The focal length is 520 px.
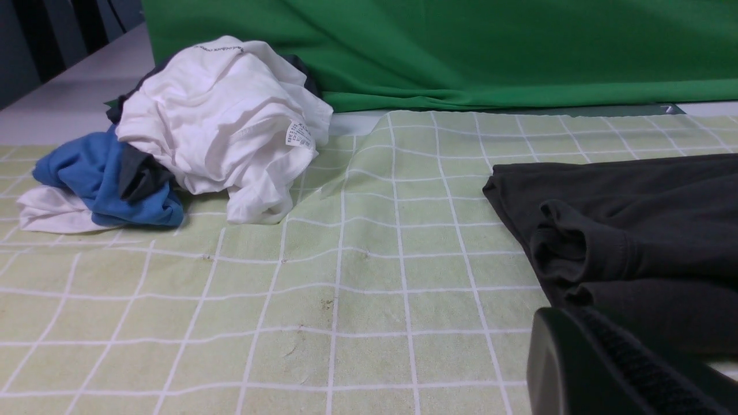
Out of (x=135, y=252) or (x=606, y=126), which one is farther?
(x=606, y=126)

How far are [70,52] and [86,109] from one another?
50.9 cm

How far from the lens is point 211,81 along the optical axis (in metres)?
0.466

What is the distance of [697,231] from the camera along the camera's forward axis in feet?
1.061

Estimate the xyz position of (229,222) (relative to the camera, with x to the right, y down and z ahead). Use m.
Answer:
(-0.113, 0.007, 0.417)

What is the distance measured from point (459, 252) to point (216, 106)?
0.239 m

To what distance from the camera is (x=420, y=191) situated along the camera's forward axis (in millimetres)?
463

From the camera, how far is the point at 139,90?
471 millimetres

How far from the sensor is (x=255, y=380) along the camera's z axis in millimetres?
292

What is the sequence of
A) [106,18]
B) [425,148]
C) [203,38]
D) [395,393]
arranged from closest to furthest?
[395,393], [425,148], [203,38], [106,18]

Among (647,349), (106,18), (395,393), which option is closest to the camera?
(647,349)

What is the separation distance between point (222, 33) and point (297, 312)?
403 mm

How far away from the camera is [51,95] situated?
2.356ft

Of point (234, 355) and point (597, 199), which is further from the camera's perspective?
point (597, 199)

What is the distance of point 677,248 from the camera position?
0.285 m

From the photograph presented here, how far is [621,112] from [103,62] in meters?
0.774

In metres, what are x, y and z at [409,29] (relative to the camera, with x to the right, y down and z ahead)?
(0.044, -0.211, 0.595)

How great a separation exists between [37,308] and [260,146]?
0.651 ft

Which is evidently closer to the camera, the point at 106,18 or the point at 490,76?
the point at 490,76

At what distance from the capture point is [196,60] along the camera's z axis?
485 millimetres

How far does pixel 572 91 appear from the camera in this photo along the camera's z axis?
2.025ft

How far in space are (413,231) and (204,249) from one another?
16.0 centimetres

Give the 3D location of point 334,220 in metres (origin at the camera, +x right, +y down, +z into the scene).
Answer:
(-0.030, 0.005, 0.420)
